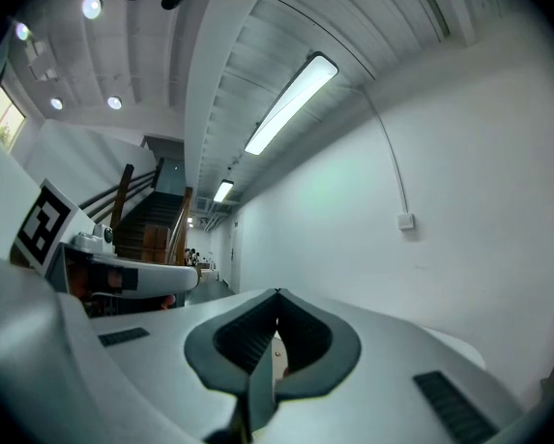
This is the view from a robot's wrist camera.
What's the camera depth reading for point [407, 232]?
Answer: It's roughly 0.664 m from the lens.
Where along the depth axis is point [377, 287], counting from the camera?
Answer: Its depth is about 0.774 m.
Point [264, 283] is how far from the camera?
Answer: I'd estimate 2.109 m.
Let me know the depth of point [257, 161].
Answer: Maybe 2.293 m.
